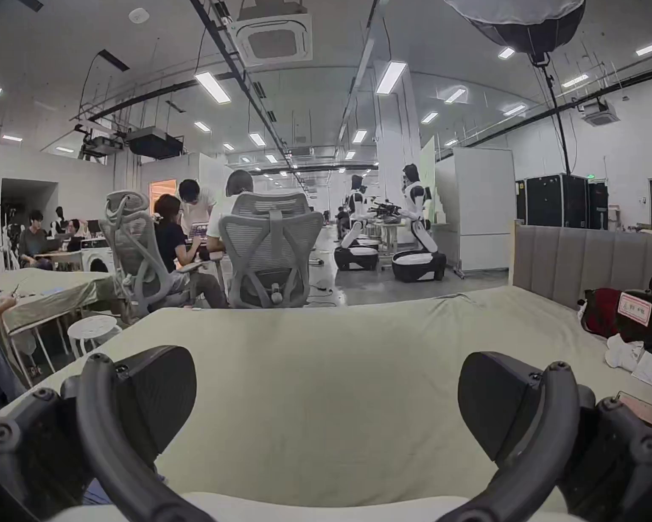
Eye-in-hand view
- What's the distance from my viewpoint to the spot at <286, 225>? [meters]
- Approximately 1.08 m
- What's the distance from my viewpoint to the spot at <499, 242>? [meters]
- Approximately 2.86 m
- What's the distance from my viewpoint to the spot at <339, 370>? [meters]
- Approximately 0.65 m
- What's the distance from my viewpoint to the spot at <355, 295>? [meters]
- Approximately 2.74 m
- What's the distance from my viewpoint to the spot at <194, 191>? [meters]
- Approximately 1.97 m
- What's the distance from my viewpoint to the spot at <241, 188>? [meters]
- Approximately 1.44 m
